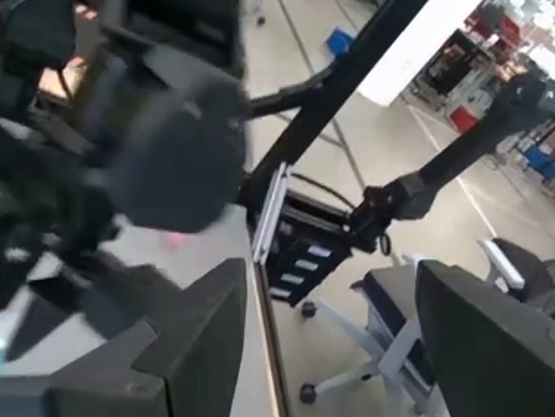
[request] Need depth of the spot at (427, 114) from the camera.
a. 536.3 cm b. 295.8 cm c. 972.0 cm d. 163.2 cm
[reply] a. 536.3 cm
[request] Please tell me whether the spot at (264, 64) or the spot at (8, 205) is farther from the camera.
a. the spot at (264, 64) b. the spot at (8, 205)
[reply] a. the spot at (264, 64)
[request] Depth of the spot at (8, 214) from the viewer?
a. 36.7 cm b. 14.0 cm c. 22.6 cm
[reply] c. 22.6 cm
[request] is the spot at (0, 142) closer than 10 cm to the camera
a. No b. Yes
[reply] a. No
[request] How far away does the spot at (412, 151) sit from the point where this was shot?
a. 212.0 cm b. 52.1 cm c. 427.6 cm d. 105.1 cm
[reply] c. 427.6 cm
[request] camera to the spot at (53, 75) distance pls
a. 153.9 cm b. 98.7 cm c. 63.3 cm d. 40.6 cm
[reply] c. 63.3 cm
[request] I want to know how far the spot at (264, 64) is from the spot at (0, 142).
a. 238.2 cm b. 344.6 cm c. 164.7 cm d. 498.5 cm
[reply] b. 344.6 cm
